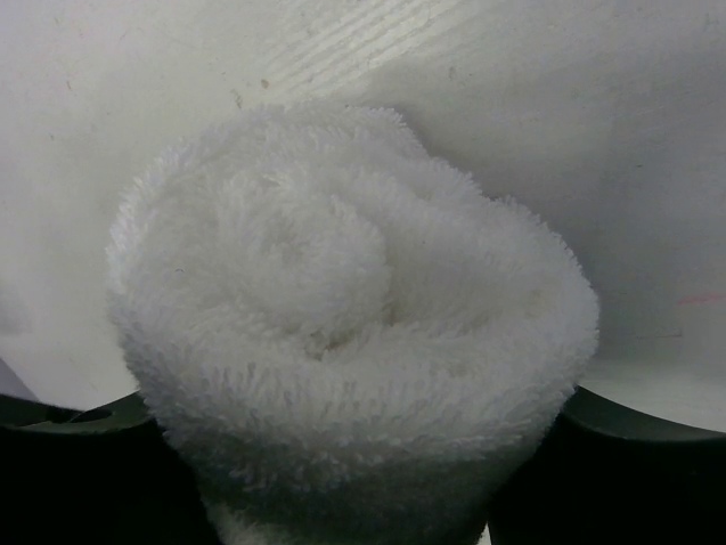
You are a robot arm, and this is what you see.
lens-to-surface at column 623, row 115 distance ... 0.100 m.
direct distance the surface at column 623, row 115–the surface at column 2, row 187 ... 0.356 m.
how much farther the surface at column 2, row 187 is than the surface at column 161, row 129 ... 0.113 m.
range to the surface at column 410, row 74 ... 0.120 m.
